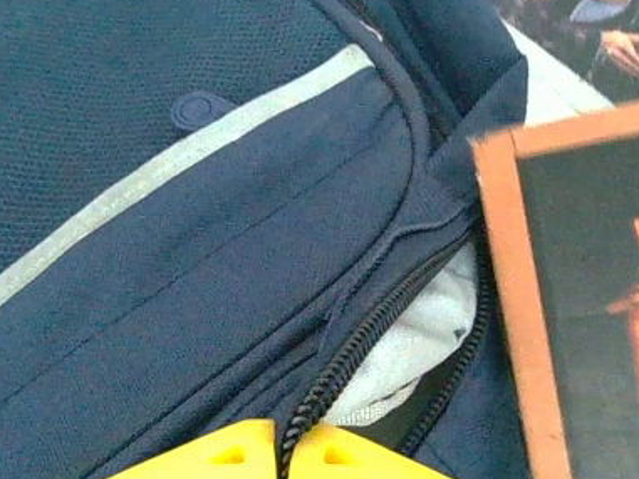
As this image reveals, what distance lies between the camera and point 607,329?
0.137 m

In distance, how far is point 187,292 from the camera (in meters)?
0.165

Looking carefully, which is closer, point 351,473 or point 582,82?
point 351,473

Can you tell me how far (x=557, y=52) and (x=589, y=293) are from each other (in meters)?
0.196

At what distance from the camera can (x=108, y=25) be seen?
201mm

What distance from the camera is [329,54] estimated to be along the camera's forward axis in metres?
0.195

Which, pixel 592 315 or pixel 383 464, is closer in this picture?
pixel 383 464

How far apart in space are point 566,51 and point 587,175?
18.8cm

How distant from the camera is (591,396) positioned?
137 millimetres

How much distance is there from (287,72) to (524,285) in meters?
0.093

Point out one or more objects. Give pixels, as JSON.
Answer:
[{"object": "student bag", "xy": [79, 188]}]

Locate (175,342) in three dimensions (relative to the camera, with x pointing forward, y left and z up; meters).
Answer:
(0.157, 0.035, -0.025)

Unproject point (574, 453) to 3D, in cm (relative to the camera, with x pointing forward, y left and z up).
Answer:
(13.8, -5.2, -4.4)

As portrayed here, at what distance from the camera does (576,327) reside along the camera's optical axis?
13.8cm

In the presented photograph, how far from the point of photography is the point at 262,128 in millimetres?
180

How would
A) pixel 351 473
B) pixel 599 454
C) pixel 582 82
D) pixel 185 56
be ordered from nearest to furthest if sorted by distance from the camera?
pixel 351 473 → pixel 599 454 → pixel 185 56 → pixel 582 82

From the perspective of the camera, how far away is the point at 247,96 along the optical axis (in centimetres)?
18.6

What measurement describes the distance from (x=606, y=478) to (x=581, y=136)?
0.071m
